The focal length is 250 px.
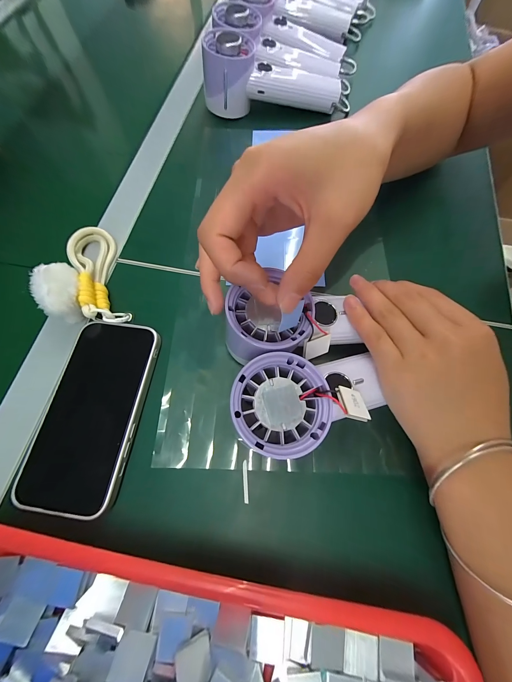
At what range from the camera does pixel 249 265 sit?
13.7 cm

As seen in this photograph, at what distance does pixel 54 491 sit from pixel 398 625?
0.244 m

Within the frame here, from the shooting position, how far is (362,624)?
0.146 m

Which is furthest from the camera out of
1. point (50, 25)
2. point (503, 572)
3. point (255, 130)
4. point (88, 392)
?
point (50, 25)

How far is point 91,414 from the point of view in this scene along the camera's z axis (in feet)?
0.698

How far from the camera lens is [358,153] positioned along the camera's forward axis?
0.128 metres

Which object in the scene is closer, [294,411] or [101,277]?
[294,411]

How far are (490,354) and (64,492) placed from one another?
0.314 m

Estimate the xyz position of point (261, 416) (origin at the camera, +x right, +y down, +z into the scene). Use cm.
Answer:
(0.4, 4.8, 15.6)

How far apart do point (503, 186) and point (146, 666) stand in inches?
43.35

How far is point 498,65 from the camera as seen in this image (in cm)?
21.8

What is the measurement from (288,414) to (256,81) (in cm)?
40.0

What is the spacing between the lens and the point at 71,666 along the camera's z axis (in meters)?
0.147

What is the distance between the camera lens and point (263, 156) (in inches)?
4.55

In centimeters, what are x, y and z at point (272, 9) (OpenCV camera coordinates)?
(2.3, -45.9, 34.2)

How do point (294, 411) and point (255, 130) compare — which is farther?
point (255, 130)

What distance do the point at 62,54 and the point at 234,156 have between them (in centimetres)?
237.7

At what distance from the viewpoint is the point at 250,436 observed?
148 mm

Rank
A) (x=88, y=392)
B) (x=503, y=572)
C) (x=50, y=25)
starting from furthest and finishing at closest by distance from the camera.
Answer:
(x=50, y=25)
(x=88, y=392)
(x=503, y=572)

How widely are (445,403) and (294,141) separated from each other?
178 mm

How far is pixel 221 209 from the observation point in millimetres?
123

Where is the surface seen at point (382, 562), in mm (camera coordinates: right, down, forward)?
(91, 160, 178)

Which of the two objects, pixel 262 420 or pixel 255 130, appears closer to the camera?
pixel 262 420
